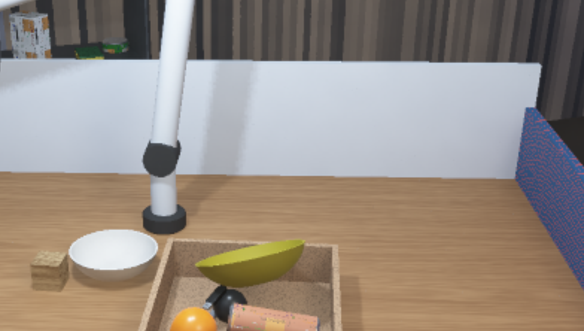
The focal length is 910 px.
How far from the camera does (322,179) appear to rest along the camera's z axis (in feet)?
6.782

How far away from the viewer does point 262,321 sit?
1.321 m

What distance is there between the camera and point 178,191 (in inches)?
78.11

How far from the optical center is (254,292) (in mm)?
1581

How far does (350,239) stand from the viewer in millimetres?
1794

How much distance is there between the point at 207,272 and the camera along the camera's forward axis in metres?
1.442

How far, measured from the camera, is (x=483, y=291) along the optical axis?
1620 mm

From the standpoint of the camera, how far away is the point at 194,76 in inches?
78.38
